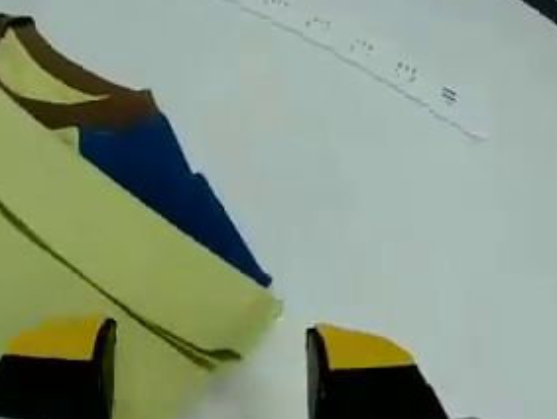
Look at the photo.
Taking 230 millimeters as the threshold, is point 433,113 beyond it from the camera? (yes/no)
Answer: yes
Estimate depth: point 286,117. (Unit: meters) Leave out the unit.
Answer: 0.246
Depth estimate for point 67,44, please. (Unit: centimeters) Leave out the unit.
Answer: 23.2
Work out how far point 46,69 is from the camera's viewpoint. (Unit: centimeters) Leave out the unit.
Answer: 20.8
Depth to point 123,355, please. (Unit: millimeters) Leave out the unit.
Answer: 139
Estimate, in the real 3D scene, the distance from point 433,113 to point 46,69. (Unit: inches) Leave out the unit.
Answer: 10.8
